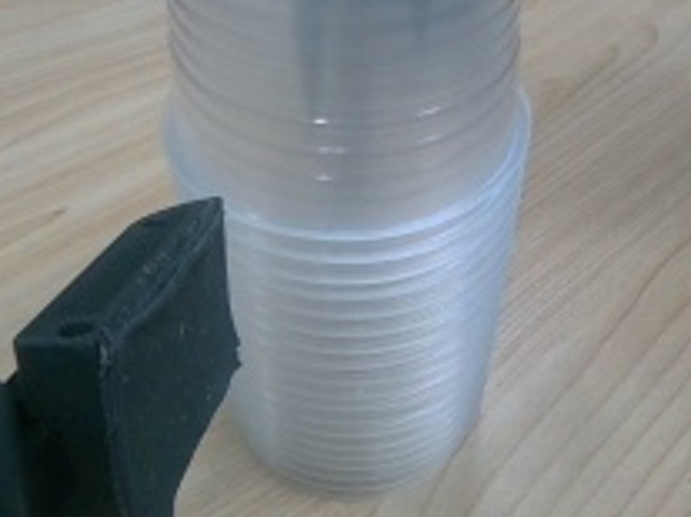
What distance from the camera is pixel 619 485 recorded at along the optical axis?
7.23 inches

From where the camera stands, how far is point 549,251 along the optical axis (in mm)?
243

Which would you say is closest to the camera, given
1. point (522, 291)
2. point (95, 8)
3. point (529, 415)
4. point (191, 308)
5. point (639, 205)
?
point (191, 308)

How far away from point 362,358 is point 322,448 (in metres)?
0.036

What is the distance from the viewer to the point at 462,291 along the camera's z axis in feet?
0.467

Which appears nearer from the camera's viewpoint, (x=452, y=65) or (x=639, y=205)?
(x=452, y=65)

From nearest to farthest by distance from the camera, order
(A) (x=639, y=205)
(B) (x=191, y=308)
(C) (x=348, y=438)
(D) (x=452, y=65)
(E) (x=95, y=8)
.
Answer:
(B) (x=191, y=308)
(D) (x=452, y=65)
(C) (x=348, y=438)
(A) (x=639, y=205)
(E) (x=95, y=8)

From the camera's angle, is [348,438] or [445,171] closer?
[445,171]

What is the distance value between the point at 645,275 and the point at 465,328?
111 millimetres

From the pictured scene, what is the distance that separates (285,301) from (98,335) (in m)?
0.071

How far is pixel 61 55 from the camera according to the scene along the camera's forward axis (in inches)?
13.22

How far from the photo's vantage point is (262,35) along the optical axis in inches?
4.15

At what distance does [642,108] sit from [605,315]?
0.411 feet

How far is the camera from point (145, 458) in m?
0.073

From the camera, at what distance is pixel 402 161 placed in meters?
0.117

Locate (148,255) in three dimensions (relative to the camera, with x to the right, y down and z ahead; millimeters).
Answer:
(-22, 0, 83)

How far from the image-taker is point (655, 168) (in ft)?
0.898

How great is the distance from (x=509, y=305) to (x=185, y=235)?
155 mm

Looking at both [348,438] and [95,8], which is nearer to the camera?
[348,438]

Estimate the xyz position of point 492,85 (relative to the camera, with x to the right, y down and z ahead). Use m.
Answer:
(0.025, -0.029, 0.118)

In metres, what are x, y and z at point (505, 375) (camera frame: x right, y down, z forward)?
(0.047, 0.034, 0.208)

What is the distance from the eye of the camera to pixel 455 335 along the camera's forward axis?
0.497 ft

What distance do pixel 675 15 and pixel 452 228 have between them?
30.9 cm
